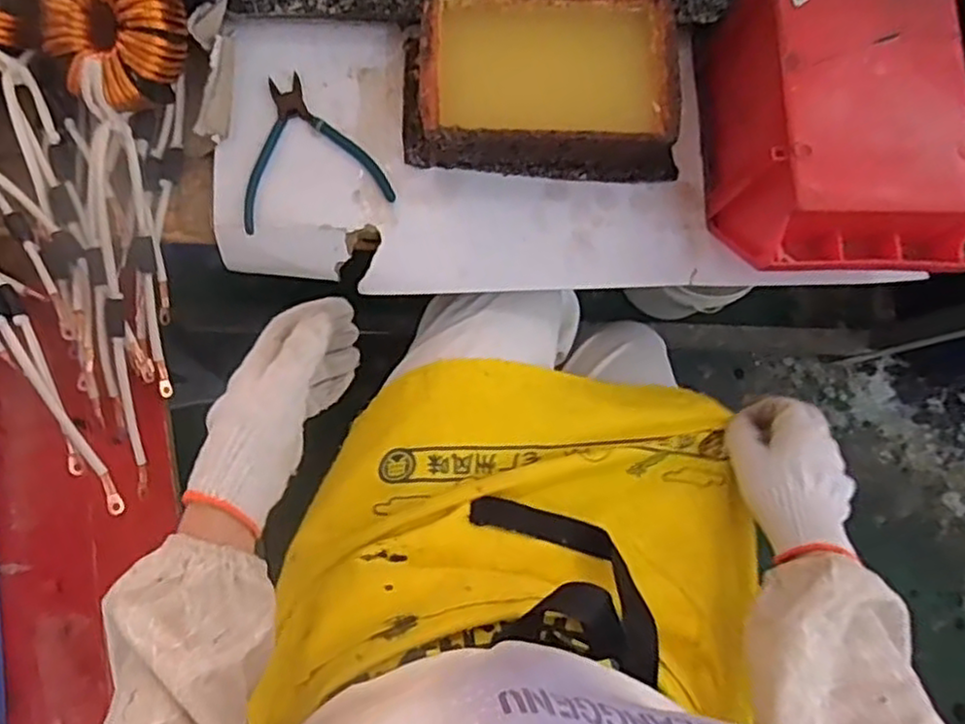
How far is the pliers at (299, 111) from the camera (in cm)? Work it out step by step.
Opposite edges: (269, 79), (394, 201)
True span across the view: about 15.2 cm
Span in the image = sqrt((394 - 269)^2 + (201 - 79)^2) = 175 px
Focal length: about 700 px
Distance = focal length * true span / span in the image = 700 * 15.2 / 175 = 60.8 cm
